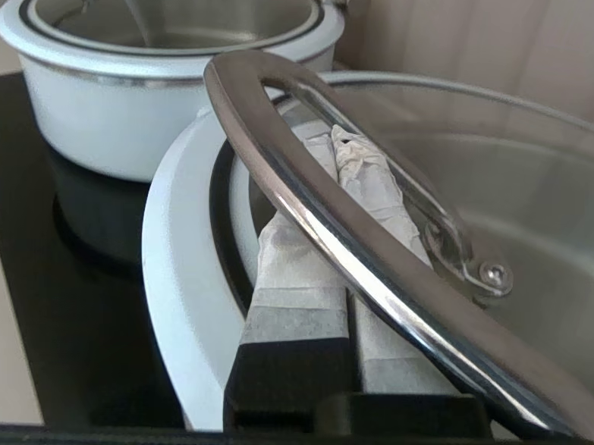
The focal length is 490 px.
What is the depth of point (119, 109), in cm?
40.0
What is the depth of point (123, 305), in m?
0.341
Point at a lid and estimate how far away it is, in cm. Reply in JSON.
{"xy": [163, 14], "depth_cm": 62.1}
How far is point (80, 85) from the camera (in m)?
0.396
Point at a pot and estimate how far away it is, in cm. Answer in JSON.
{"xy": [96, 78], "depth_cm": 38.3}
